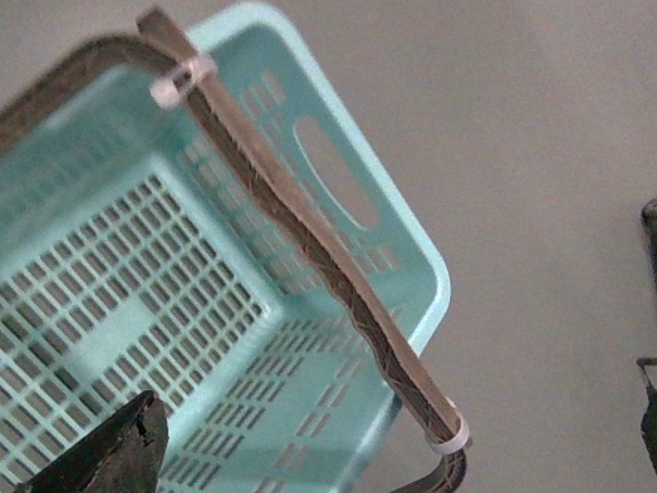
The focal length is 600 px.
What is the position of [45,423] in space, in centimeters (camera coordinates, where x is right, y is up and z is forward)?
(-22.3, -14.0, 46.1)

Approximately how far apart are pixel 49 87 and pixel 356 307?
0.159 meters

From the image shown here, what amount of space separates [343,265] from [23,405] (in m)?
0.335

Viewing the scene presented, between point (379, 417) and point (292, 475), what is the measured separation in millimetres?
72

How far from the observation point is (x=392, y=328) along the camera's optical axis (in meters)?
0.278

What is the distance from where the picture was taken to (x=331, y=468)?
0.384 meters

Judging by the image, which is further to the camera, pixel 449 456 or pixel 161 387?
pixel 161 387

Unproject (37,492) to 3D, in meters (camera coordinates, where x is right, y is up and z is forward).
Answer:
(-0.037, -0.031, 0.073)

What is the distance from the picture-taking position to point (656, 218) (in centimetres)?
130.6

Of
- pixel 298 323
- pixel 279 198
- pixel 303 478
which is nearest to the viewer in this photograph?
pixel 279 198

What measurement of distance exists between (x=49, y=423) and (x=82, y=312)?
0.095 metres

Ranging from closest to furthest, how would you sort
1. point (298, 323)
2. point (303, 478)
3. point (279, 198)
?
1. point (279, 198)
2. point (303, 478)
3. point (298, 323)

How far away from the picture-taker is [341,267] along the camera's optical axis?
260 millimetres

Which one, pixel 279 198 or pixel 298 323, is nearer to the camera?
pixel 279 198

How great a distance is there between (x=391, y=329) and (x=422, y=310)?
213 mm

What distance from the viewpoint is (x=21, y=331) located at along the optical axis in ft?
1.551

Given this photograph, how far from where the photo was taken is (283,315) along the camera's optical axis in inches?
24.16

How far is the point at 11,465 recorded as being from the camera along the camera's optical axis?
1.463 ft

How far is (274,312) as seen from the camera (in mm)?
614

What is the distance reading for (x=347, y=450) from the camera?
0.390 meters

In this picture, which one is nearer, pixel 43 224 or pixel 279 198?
pixel 279 198

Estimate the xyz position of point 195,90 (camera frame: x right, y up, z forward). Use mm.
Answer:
(-50, 59, 232)

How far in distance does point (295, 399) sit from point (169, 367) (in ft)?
0.439
